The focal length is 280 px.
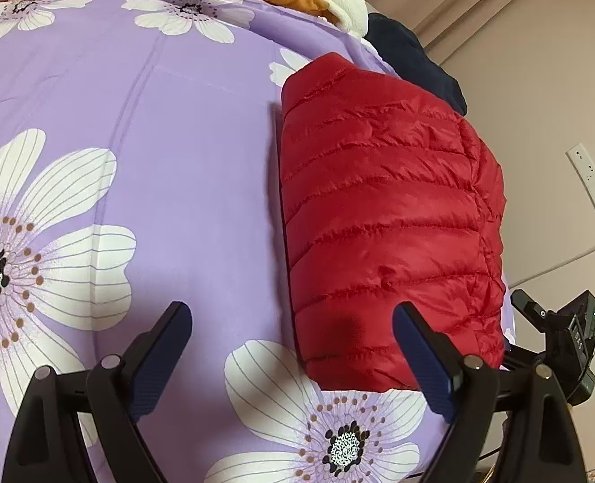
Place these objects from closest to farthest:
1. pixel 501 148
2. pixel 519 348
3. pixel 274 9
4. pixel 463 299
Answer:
pixel 463 299 → pixel 519 348 → pixel 274 9 → pixel 501 148

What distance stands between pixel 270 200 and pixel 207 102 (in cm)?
13.8

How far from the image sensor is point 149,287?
16.8cm

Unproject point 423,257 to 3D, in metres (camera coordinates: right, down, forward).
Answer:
(0.081, 0.010, 0.168)

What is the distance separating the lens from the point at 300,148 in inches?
9.37

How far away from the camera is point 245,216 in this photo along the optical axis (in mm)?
239

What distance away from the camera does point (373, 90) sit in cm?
21.4

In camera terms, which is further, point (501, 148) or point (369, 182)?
point (501, 148)

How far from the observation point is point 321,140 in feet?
0.73

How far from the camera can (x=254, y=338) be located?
0.638 feet

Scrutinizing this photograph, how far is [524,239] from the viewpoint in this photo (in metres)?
0.81

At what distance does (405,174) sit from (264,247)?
0.13m

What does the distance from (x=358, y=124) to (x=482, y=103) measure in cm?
126.5

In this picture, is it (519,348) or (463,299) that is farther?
(519,348)

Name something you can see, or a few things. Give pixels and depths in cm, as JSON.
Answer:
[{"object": "navy garment", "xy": [415, 58], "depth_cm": 47.3}, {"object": "red quilted puffer jacket", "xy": [389, 215], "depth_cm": 17.5}, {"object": "purple flowered bedspread", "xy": [159, 116], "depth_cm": 23.0}]

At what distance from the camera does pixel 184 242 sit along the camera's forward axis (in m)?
0.20

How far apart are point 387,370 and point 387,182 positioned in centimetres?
12.2

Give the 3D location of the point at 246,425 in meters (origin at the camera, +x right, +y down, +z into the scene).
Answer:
(-0.035, 0.127, 0.160)
